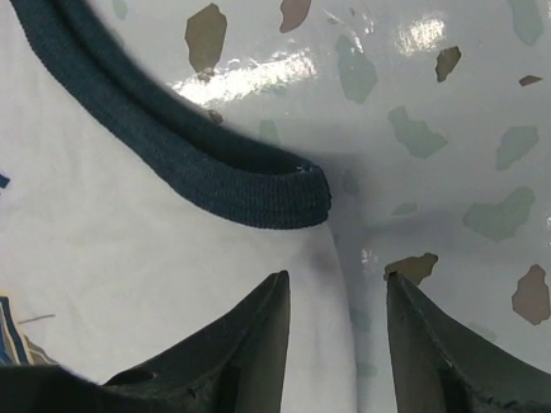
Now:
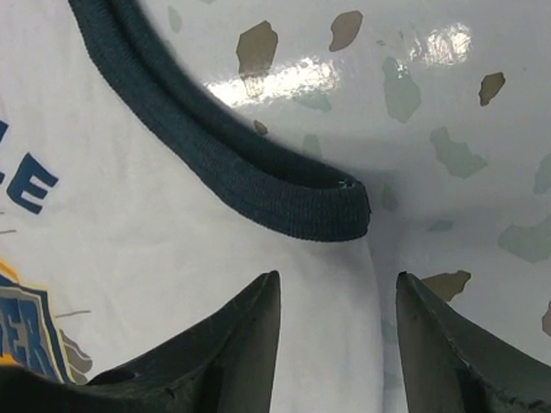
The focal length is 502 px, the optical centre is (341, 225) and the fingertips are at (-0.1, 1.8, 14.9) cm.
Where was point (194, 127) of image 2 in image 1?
[145, 118]
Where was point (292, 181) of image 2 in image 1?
[247, 168]
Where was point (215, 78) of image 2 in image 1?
[164, 66]
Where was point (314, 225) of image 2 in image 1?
[271, 213]
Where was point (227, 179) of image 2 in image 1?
[181, 170]
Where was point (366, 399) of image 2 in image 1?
[340, 389]
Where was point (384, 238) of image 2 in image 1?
[347, 224]
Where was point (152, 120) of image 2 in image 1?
[102, 112]
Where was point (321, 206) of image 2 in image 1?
[277, 193]
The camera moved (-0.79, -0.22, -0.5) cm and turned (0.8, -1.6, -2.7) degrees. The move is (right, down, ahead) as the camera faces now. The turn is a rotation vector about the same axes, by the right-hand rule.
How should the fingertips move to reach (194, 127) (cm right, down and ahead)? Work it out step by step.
Match in image 1: (145, 118)
Lens distortion: small
Without the rotation = (145, 118) rotated by (-0.8, 1.6, 2.7) degrees = (167, 118)
Shift in x = 167 - 194 = -27 px
Pixels from centre = 167 - 341 = -174 px
Depth = (focal length · move right - pixels from centre · move ahead) / shift = (502 · (-0.79) - (-174) · (-0.5)) / (-27) = (-396.58 - 87) / (-27) = -483.58 / (-27) = 17.9 cm
Right of the camera = (x - centre x) · depth / focal length = (194 - 341) · 17.9 / 502 = -5.2 cm
Down from the camera = (y - centre y) · depth / focal length = (127 - 225) · 17.9 / 502 = -3.5 cm
Offset = (right, down, depth) - fingertips = (-5.2, -3.5, 17.9) - (-0.1, 1.8, 14.9) = (-5.1, -5.3, 3.0) cm
Between the fingers? no
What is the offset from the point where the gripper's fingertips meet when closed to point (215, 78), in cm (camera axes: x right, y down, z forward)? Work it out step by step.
Match in image 1: (164, 66)
Lens distortion: small
Without the rotation = (164, 66) rotated by (-0.8, 1.6, 2.7) degrees = (188, 67)
Shift in x = 188 - 215 = -27 px
Pixels from centre = 188 - 341 = -153 px
Depth = (focal length · move right - pixels from centre · move ahead) / shift = (502 · (-0.79) - (-153) · (-0.5)) / (-27) = (-396.58 - 76.5) / (-27) = -473.08 / (-27) = 17.5 cm
Right of the camera = (x - centre x) · depth / focal length = (215 - 341) · 17.5 / 502 = -4.4 cm
Down from the camera = (y - centre y) · depth / focal length = (78 - 225) · 17.5 / 502 = -5.1 cm
Offset = (right, down, depth) - fingertips = (-4.4, -5.1, 17.5) - (-0.1, 1.8, 14.9) = (-4.3, -6.9, 2.6) cm
Between the fingers? no
